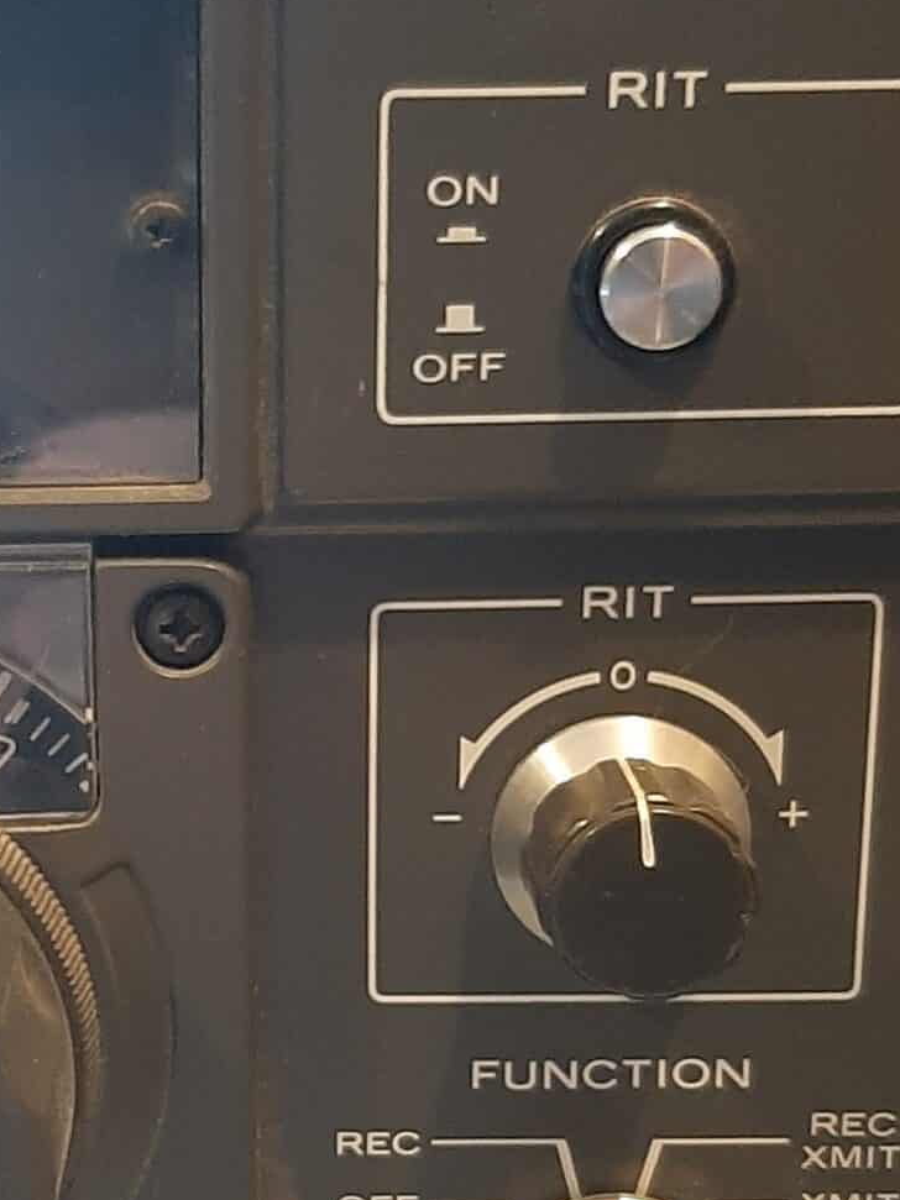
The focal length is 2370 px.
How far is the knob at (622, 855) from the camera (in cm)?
19.2
